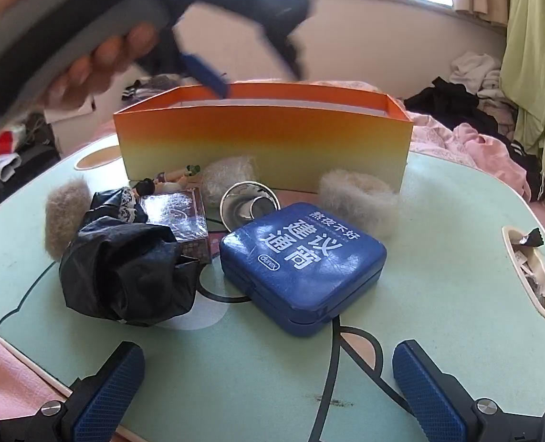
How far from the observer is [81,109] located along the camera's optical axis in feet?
3.564

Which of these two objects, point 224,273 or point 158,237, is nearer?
point 158,237

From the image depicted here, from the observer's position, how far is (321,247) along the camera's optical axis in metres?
0.136

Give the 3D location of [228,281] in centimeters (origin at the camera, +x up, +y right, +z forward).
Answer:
(-3.1, -2.3, 14.7)

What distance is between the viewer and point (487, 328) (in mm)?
115

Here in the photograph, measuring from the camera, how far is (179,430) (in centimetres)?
8.2

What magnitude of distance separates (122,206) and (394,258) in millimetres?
153

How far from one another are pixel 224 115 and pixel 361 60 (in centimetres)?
123.2

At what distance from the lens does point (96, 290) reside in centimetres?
9.3

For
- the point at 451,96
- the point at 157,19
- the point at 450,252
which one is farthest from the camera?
the point at 451,96

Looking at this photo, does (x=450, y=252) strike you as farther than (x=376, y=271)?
Yes

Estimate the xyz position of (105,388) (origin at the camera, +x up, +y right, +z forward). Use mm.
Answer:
(-51, -53, 70)

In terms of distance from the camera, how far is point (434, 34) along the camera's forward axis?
3.165 ft

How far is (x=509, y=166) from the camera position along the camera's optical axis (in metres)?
0.479

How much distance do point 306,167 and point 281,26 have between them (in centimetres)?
10.3

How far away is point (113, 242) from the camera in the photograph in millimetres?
97

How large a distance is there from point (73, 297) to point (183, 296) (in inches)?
1.95

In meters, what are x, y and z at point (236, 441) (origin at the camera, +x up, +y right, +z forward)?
(-0.076, -0.012, 0.080)

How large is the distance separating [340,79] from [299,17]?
1.231 meters

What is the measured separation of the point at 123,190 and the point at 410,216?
19.0cm

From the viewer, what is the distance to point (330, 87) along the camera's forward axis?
0.911 ft

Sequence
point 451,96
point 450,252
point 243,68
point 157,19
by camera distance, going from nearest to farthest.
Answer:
point 157,19, point 450,252, point 451,96, point 243,68

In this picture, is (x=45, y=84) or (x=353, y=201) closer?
(x=45, y=84)
